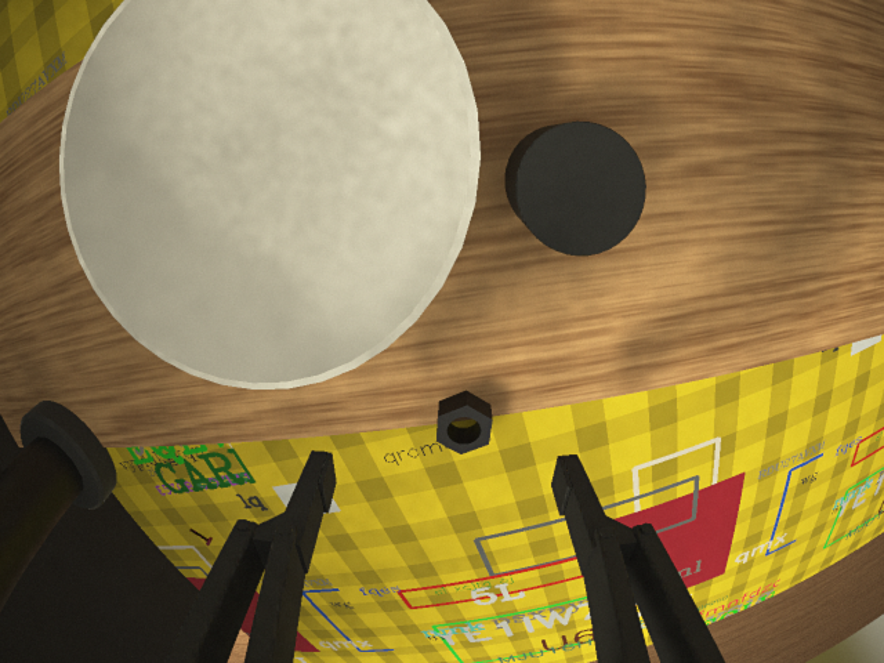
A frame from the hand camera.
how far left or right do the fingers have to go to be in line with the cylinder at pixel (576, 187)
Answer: Close to 45 mm right.
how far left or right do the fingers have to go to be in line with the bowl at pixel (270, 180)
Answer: Close to 73 mm left.
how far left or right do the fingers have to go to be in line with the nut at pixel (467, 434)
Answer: Close to 12 mm right.
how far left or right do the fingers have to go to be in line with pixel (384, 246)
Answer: Close to 23 mm left.
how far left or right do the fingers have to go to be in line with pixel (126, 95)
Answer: Close to 132 mm left.
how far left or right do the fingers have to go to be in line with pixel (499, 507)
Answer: Close to 33 mm right.
